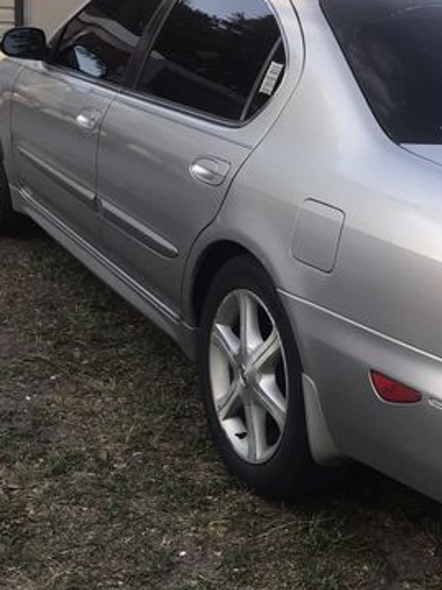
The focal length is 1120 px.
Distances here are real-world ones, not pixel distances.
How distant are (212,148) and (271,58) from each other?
0.34 metres

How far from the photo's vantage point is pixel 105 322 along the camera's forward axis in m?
4.89

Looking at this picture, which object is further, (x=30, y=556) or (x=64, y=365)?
(x=64, y=365)

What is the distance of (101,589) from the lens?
298 cm

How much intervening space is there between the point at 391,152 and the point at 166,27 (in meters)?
1.60

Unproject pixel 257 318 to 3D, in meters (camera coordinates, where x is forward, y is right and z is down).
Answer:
(3.30, 0.11, 0.07)

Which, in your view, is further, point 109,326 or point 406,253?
point 109,326

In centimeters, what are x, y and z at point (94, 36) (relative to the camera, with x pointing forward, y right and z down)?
(476, -54, -110)

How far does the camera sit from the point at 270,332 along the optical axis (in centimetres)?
327

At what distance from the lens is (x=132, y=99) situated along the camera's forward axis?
4.15m

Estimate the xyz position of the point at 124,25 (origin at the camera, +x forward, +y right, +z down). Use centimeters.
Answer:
(452, -39, -109)

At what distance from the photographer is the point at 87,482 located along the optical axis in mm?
3549

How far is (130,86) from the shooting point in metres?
4.24

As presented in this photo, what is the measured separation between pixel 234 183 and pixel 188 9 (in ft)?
3.45

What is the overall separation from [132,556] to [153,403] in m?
1.03

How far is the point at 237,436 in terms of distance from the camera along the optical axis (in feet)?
11.5

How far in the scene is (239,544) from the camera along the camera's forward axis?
3192mm

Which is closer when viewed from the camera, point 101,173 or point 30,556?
point 30,556

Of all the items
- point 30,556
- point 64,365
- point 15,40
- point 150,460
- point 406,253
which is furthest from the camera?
point 15,40

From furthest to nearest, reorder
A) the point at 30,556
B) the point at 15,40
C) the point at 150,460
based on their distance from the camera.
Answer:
the point at 15,40 → the point at 150,460 → the point at 30,556

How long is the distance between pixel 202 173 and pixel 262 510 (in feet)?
3.42

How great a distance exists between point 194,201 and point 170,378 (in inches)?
40.0

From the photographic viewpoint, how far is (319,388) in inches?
115
